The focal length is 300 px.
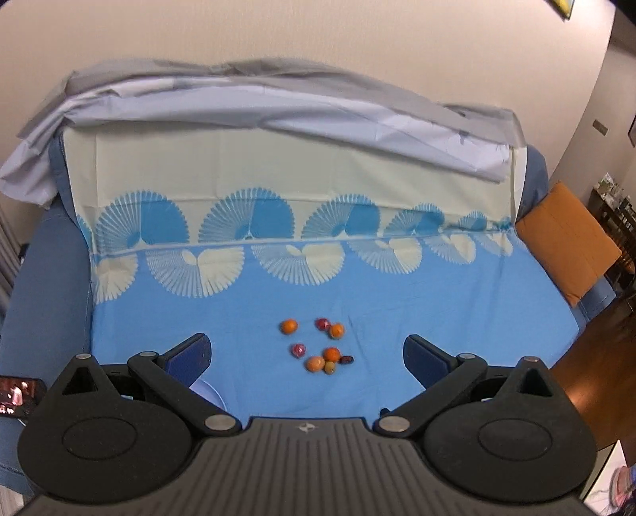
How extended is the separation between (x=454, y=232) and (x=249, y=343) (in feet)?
3.005

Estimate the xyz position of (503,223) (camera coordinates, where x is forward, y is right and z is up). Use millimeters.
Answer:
(1204, 946, 202)

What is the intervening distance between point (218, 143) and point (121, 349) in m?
0.537

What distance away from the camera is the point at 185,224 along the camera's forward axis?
0.731 metres

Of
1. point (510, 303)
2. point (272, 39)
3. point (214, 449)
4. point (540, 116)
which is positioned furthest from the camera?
point (540, 116)

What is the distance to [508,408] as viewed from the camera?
5.6cm

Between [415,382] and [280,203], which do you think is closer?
[415,382]

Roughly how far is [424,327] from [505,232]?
32.90 inches

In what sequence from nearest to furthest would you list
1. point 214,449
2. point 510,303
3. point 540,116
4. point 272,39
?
1. point 214,449
2. point 272,39
3. point 510,303
4. point 540,116

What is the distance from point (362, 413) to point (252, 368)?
0.263 metres

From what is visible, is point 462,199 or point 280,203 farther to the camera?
point 462,199

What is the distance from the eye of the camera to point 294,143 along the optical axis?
712 mm

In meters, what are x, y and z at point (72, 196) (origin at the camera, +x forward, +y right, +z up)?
(0.561, -0.603, 0.175)

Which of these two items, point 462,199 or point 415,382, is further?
point 462,199

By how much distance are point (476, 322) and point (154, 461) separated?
0.969m

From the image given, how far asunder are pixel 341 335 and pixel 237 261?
0.345 meters

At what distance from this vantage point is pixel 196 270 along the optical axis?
755mm

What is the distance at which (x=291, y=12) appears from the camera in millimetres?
562

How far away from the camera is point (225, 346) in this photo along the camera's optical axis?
640mm

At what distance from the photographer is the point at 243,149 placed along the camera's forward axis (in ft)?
2.216

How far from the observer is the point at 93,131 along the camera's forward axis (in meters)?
0.500

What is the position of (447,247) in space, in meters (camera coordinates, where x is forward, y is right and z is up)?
(1.030, 0.521, 0.065)

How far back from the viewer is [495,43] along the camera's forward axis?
713 mm
